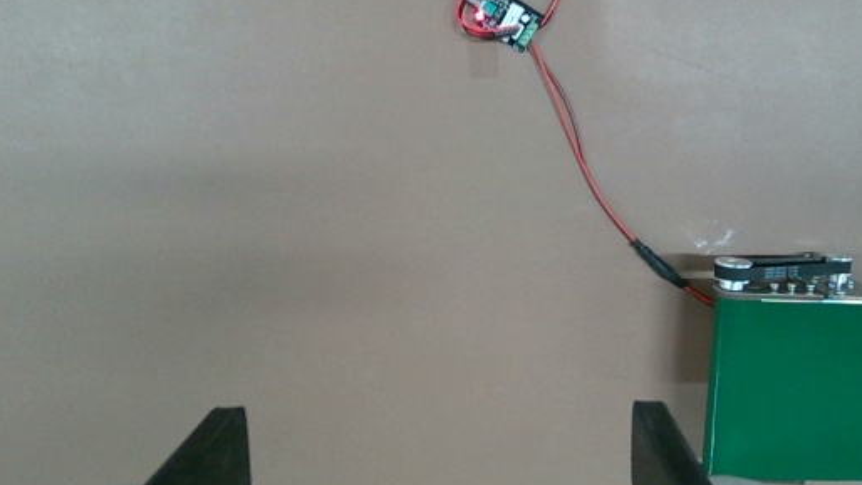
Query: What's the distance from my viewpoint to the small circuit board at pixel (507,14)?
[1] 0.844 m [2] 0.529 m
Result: [2] 0.529 m
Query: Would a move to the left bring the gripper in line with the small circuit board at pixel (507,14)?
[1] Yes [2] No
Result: [2] No
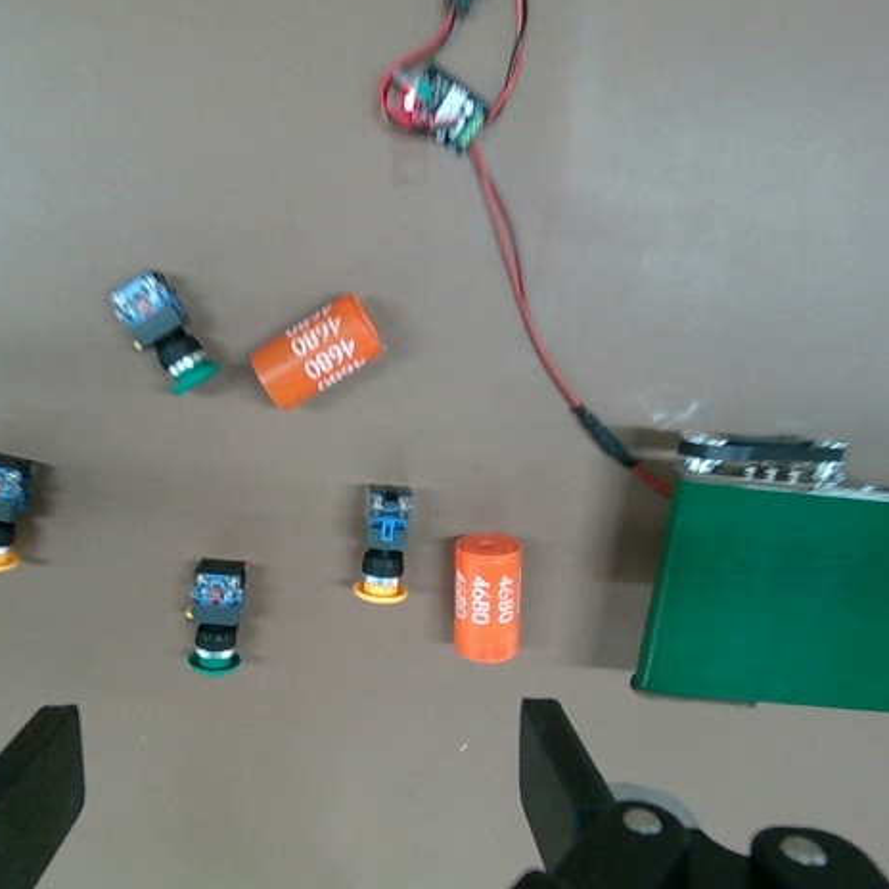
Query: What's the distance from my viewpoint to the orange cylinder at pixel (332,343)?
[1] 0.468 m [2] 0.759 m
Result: [1] 0.468 m
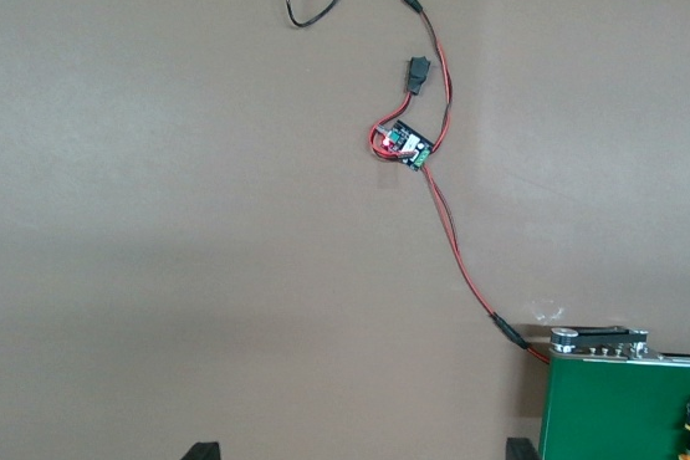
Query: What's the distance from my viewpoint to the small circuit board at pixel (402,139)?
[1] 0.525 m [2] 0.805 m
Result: [1] 0.525 m
